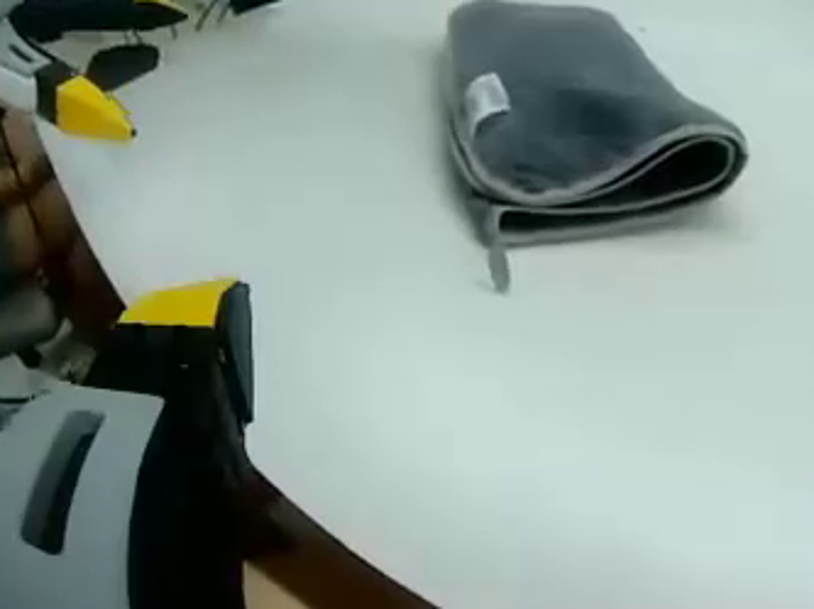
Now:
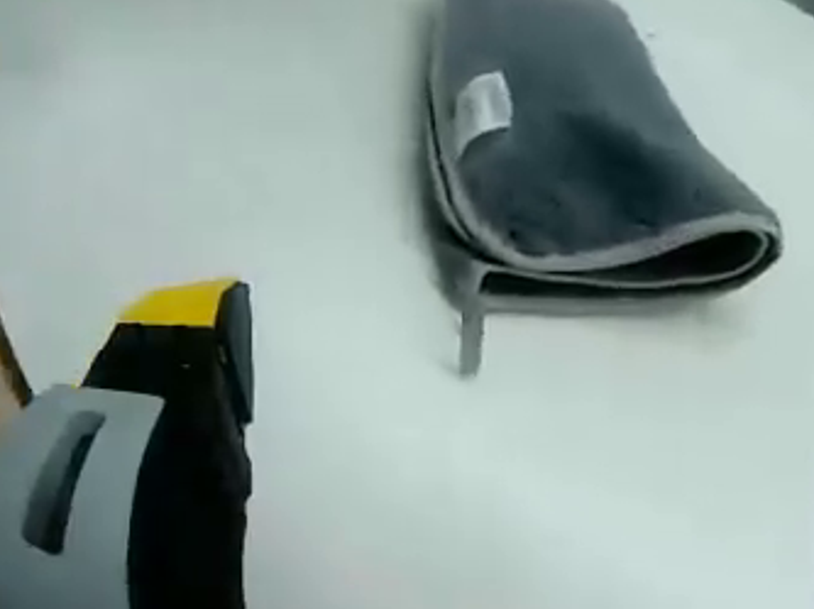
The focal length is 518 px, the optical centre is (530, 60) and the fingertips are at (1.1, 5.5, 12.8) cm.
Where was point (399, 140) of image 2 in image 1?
[430, 146]
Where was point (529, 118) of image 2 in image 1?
[522, 99]
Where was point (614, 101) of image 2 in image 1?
[593, 72]
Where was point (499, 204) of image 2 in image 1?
[505, 161]
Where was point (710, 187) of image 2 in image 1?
[673, 113]
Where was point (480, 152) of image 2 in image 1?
[487, 131]
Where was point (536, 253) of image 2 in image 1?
[539, 190]
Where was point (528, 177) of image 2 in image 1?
[527, 139]
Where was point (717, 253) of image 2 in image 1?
[693, 166]
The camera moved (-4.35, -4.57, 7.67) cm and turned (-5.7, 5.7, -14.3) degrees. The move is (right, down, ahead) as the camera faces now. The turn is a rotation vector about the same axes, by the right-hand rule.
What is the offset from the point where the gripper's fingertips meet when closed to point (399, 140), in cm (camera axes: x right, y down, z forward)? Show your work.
Match in image 1: (430, 146)
Lens distortion: small
With the camera's turn undone = (430, 146) rotated by (5.7, -5.7, 14.3) degrees = (365, 62)
Disparity in y = 62 - 140 = -78 px
Pixels from centre = 62 - 60 = 2 px
Depth = (focal length · move down - pixels from centre · move ahead) / disparity = (518 · (-4.57) - 2 · 7.67) / (-78) = (-2367.26 - 15.34) / (-78) = -2382.6 / (-78) = 30.5 cm
Right of the camera ≈ -8.0 cm
Down from the camera ≈ 4.9 cm
Offset = (right, down, depth) - fingertips = (-8.0, 4.9, 30.5) - (1.1, 5.5, 12.8) = (-9.1, -0.6, 17.7) cm
Between the fingers? no
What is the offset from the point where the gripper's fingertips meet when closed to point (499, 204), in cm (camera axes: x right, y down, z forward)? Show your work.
Match in image 1: (505, 161)
Lens distortion: small
With the camera's turn undone = (505, 161) rotated by (5.7, -5.7, 14.3) degrees = (436, 94)
Disparity in y = 94 - 204 = -110 px
Pixels from centre = 94 - 60 = 34 px
Depth = (focal length · move down - pixels from centre · move ahead) / disparity = (518 · (-4.57) - 34 · 7.67) / (-110) = (-2367.26 - 260.78) / (-110) = -2628.04 / (-110) = 23.9 cm
Right of the camera ≈ -1.5 cm
Down from the camera ≈ 6.8 cm
Offset = (right, down, depth) - fingertips = (-1.5, 6.8, 23.9) - (1.1, 5.5, 12.8) = (-2.6, 1.3, 11.1) cm
Between the fingers? no
